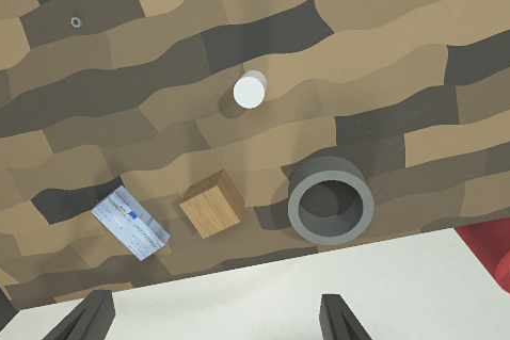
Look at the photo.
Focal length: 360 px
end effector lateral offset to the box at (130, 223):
15 centimeters to the left.
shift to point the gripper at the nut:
19 centimeters to the left / 8 centimeters up.
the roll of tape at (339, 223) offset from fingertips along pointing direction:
31 centimeters.
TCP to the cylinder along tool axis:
29 centimeters.
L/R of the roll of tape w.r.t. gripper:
Right.
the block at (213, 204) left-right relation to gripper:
Left.
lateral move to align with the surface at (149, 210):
13 centimeters to the left.
